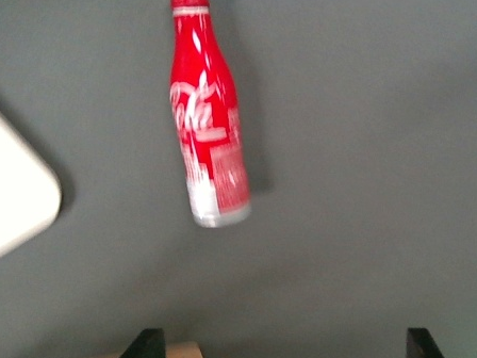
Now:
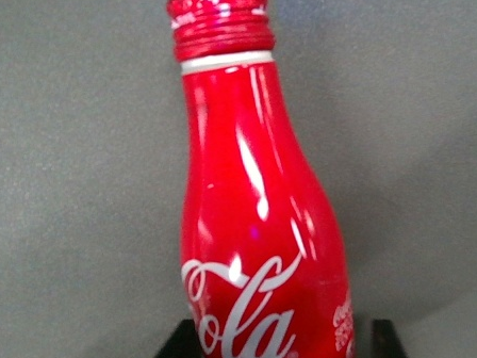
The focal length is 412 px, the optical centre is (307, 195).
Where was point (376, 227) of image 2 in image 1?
[256, 90]
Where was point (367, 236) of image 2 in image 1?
[252, 93]
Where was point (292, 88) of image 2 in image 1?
[219, 24]
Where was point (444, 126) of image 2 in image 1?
[285, 46]
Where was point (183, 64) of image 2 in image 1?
[173, 11]
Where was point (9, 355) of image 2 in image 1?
[89, 138]
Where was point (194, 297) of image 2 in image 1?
[176, 102]
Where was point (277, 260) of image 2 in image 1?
[207, 87]
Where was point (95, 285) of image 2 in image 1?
[130, 107]
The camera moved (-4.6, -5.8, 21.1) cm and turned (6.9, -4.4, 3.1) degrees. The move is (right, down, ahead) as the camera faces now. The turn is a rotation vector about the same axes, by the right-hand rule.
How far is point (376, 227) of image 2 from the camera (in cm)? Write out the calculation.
In image 1: (256, 90)
Lens distortion: small
Corrected for the turn = (256, 90) rotated by (-6.9, 4.4, -3.1) degrees = (285, 144)
Disparity in x = 285 - 376 = -91 px
Pixels from centre = 285 - 307 = -22 px
Depth = (focal length · move right - pixels from centre · move ahead) / disparity = (412 · (-4.6) - (-22) · 21.1) / (-91) = (-1895.2 - (-464.2)) / (-91) = -1431 / (-91) = 15.7 cm
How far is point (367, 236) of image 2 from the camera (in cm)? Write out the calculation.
In image 1: (252, 93)
Lens distortion: small
Corrected for the turn = (252, 93) rotated by (-6.9, 4.4, -3.1) degrees = (281, 147)
Disparity in y = 147 - 236 = -89 px
Pixels from centre = 147 - 195 = -48 px
Depth = (focal length · move down - pixels from centre · move ahead) / disparity = (412 · (-5.8) - (-48) · 21.1) / (-89) = (-2389.6 - (-1012.8)) / (-89) = -1376.8 / (-89) = 15.5 cm
